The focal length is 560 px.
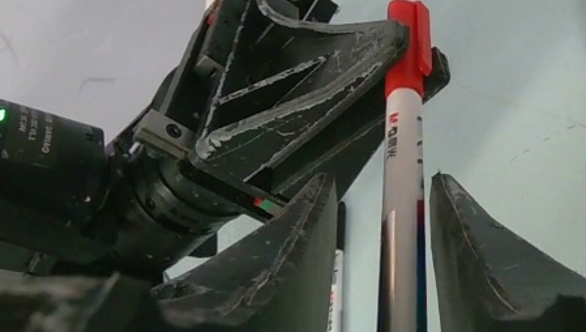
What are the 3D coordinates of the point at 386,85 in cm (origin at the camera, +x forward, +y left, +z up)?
(15.8, -2.7, 2.3)

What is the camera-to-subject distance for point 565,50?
1.272 feet

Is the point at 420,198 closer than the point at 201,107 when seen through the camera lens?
Yes

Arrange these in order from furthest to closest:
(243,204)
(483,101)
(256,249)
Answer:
(483,101), (243,204), (256,249)

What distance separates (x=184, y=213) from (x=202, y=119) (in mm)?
62

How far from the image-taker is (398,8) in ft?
0.55

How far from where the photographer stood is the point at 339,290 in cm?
43.9

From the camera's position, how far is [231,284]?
8.0cm

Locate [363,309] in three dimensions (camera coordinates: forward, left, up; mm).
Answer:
(422, -54, -106)

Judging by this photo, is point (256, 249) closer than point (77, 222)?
Yes

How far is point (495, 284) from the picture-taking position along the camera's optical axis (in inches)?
2.98

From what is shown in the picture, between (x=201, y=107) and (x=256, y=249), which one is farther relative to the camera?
(x=201, y=107)

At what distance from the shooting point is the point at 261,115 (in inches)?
7.26

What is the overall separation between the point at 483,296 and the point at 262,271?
0.106 feet

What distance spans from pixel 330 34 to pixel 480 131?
0.26m

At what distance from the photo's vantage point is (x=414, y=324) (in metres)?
0.11

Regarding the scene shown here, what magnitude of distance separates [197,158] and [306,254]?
0.11 meters

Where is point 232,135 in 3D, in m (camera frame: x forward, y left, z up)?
(0.188, 0.019, 0.010)

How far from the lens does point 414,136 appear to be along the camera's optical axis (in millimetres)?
139

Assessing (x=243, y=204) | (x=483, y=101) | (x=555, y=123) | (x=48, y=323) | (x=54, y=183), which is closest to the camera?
(x=48, y=323)

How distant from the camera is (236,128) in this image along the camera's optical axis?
18.8cm

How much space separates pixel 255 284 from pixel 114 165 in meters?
0.21

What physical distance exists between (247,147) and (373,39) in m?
0.06
